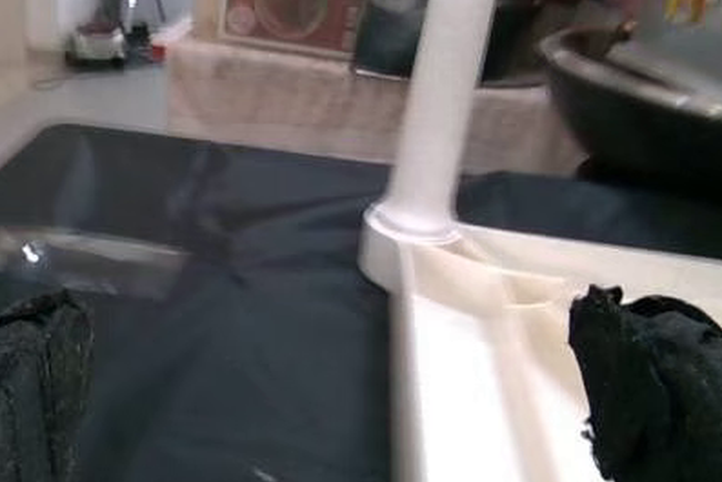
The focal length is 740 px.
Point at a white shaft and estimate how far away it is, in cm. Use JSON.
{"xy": [417, 208], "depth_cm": 41.9}
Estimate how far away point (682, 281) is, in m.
0.414
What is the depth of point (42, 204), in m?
0.475
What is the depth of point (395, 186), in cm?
42.6
